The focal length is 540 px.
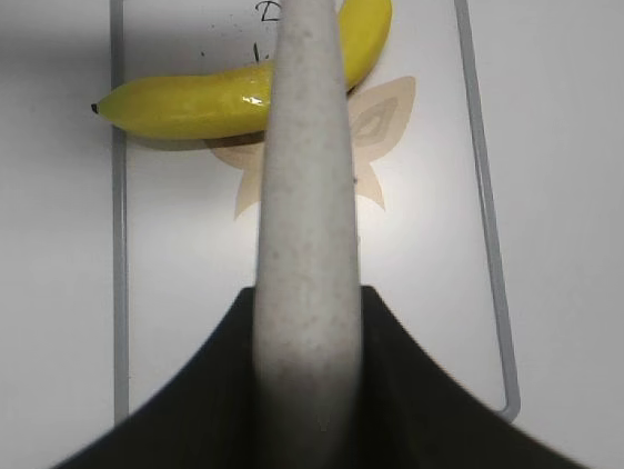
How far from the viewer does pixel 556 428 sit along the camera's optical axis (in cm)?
31.1

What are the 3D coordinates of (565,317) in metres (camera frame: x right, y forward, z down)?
(0.147, 0.318, 0.048)

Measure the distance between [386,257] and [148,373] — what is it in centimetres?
15.0

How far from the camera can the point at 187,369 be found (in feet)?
0.284

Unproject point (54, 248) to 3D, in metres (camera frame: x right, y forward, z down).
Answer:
(-0.150, 0.322, 0.008)

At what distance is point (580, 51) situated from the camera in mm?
337

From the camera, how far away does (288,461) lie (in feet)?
0.286

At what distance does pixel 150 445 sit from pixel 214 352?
0.97 inches

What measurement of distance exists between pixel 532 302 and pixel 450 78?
143mm

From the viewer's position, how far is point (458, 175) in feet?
1.068

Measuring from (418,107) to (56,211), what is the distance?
226 mm

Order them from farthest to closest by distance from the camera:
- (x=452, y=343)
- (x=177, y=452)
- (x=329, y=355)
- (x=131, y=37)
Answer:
1. (x=131, y=37)
2. (x=452, y=343)
3. (x=329, y=355)
4. (x=177, y=452)

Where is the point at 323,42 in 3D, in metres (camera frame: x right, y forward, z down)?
(0.002, 0.108, -0.038)

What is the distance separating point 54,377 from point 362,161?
0.215m

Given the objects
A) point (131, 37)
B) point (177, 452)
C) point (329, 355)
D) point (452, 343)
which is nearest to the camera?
point (177, 452)

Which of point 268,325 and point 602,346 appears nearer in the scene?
point 268,325

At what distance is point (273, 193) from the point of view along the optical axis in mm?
98

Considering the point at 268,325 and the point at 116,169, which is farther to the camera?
the point at 116,169

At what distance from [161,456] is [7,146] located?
0.323 metres

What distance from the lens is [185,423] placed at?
72mm

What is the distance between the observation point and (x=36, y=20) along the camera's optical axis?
0.341 meters

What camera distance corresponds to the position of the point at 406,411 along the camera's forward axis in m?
0.074
